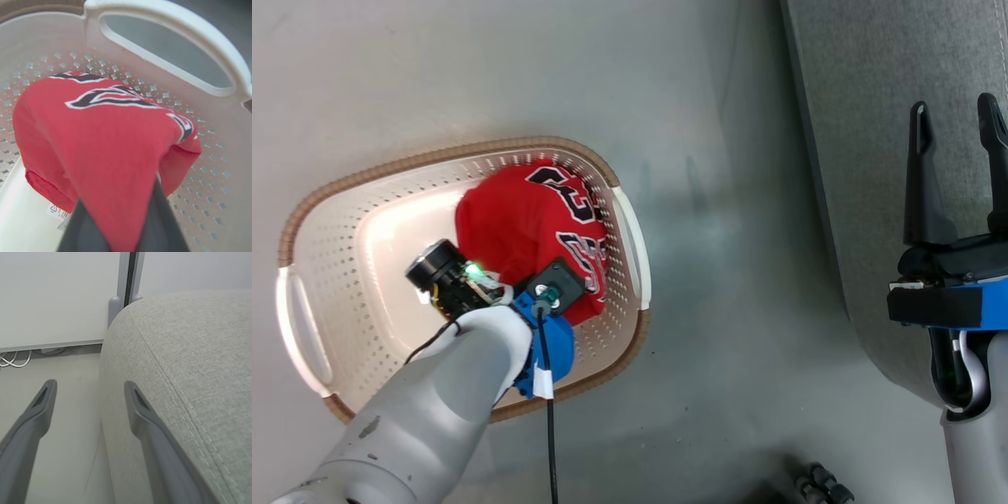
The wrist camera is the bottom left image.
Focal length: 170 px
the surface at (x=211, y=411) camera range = 134 mm.
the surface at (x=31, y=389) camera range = 540 mm.
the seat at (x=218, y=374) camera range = 153 mm.
